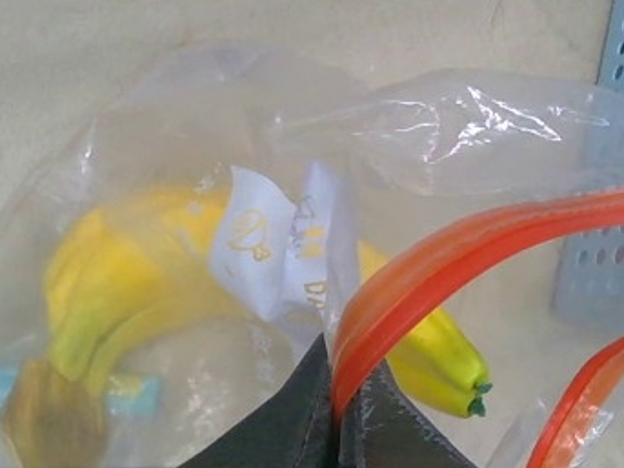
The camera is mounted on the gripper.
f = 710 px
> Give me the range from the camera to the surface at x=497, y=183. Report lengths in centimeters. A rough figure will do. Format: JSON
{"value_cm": 36}
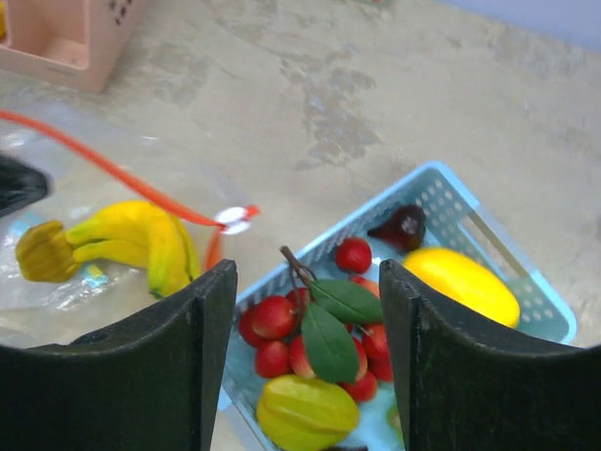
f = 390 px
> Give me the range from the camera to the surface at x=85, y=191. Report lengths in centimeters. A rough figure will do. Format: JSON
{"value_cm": 41}
